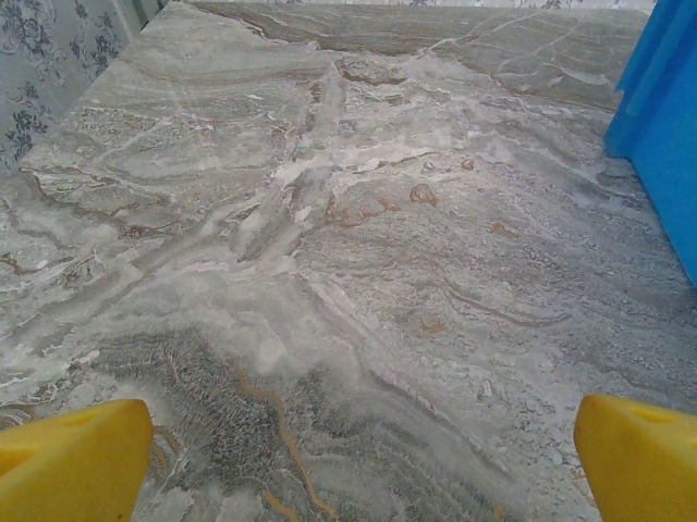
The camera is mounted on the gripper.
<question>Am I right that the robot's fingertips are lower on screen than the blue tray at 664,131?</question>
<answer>yes</answer>
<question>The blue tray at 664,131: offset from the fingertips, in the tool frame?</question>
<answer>right: 136 millimeters; up: 43 millimeters; forward: 128 millimeters</answer>
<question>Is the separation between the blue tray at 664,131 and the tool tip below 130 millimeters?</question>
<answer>no</answer>
